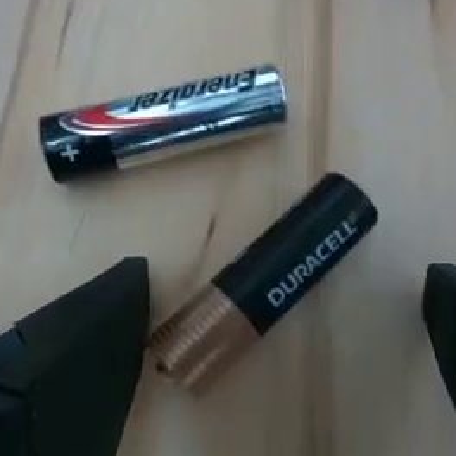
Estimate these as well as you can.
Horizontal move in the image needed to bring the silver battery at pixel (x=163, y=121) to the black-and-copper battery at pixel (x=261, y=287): right.
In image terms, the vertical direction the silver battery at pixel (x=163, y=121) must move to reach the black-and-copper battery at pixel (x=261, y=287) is down.
